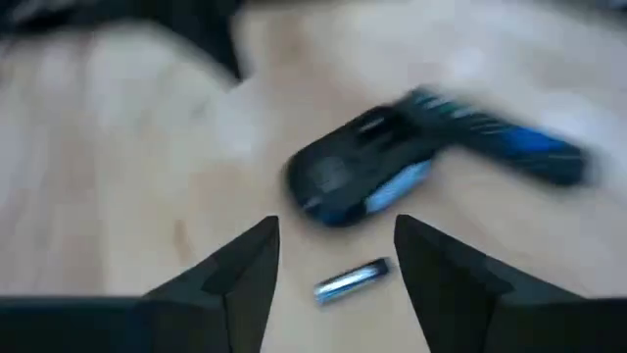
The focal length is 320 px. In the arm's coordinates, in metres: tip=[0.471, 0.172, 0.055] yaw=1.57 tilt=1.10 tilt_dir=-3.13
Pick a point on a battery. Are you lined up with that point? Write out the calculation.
Battery: at (352, 279)
Where the gripper would land if lowered vertically: (336, 307)
Offset right in the image ≈ 0.009 m
Offset up in the image ≈ 0.013 m
Image right, in the arm's axes = (cos(yaw), sin(yaw)) = (cos(1.57), sin(1.57)) = (0.001, 1.000)
Image up, in the arm's axes = (-sin(yaw), cos(yaw)) = (-1.000, 0.001)
Move = offset right × image right + offset up × image up = 0.009 × (0.001, 1.000) + 0.013 × (-1.000, 0.001) = (-0.013, 0.009) m
New position = tip + move = (0.471, 0.172) + (-0.013, 0.009) = (0.458, 0.181) m
Length of the move = √((-0.013)² + 0.009²) = 0.016 m
Lined up (within 0.02 m)? 0.016 < 0.02, so yes
